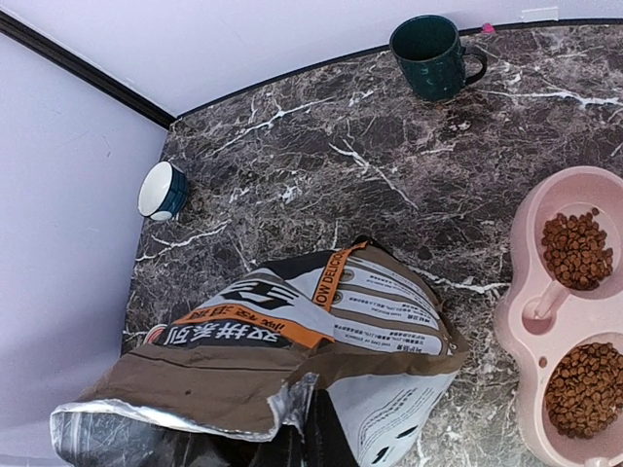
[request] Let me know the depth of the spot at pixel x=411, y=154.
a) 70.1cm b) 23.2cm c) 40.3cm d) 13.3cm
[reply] c
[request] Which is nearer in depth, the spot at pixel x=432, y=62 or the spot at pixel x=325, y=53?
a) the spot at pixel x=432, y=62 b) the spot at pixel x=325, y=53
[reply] a
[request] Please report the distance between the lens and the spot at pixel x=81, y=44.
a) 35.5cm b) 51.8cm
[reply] b
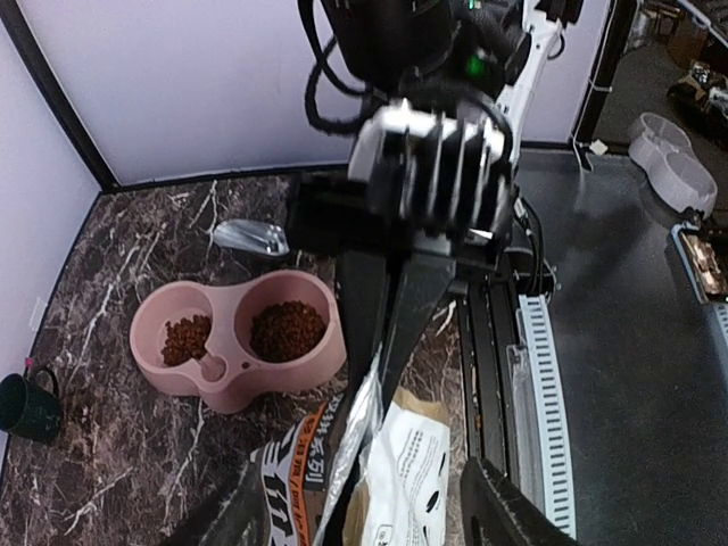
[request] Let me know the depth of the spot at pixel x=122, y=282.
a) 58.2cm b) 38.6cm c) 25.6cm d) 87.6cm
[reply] a
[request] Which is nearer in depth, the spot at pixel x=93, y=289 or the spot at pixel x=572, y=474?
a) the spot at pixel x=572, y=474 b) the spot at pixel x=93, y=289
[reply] a
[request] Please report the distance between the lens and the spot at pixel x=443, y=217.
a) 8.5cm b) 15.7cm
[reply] a
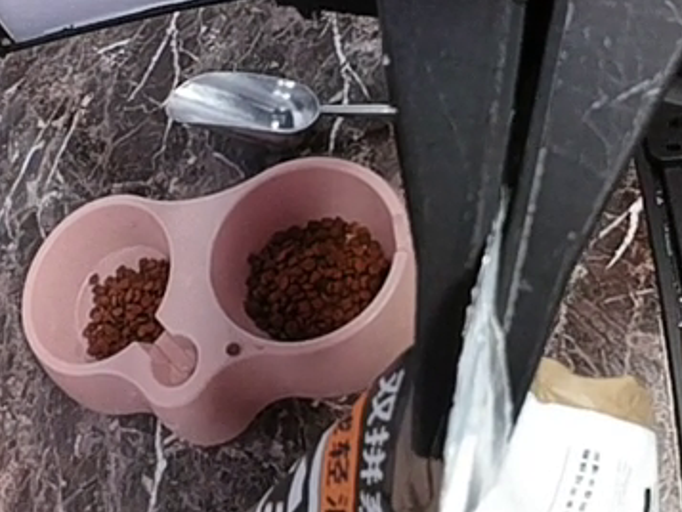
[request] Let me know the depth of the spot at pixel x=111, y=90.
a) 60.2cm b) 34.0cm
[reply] a
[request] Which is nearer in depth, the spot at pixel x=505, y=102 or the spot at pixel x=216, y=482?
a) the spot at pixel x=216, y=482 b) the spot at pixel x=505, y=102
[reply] b
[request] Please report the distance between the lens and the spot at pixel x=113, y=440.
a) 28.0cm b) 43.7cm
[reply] b
